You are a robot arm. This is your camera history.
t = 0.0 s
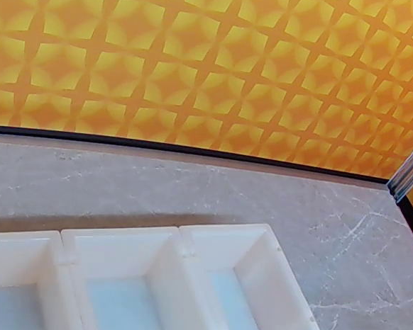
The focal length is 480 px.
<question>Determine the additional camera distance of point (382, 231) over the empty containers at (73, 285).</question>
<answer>42.4 cm</answer>
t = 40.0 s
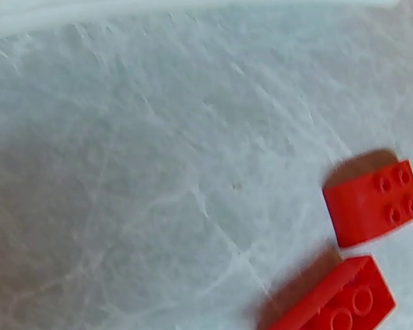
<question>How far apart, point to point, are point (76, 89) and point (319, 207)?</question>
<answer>13.0 cm</answer>
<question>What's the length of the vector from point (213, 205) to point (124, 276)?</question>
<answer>5.1 cm</answer>
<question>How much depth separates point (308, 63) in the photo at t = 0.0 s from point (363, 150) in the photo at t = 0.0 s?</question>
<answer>18.1 cm</answer>
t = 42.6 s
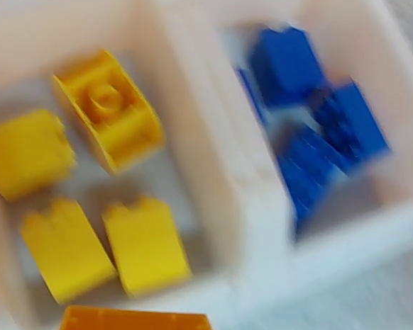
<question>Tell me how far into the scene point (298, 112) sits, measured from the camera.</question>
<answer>29.6 cm</answer>
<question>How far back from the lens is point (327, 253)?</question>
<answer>23.1 cm</answer>
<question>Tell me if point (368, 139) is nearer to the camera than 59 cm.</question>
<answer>Yes</answer>
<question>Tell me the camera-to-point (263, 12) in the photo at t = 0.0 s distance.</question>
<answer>59.8 cm</answer>
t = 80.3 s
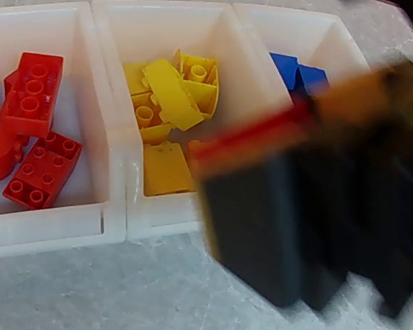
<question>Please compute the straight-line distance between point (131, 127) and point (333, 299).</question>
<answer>18.0 cm</answer>
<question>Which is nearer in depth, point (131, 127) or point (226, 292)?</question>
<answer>Point (131, 127)</answer>
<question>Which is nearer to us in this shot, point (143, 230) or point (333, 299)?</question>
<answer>Point (333, 299)</answer>
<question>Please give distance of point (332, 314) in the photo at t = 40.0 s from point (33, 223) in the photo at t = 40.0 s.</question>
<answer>13.5 cm</answer>
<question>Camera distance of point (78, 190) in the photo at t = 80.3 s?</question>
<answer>34.4 cm</answer>
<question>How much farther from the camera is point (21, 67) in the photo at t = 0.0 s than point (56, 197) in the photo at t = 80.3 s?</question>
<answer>21.4 cm</answer>
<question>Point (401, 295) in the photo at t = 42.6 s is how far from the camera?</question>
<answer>27.9 cm</answer>
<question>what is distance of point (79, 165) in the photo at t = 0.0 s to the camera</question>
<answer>59.2 cm</answer>
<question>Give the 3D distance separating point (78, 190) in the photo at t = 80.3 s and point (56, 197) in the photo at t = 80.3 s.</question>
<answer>2.1 cm</answer>
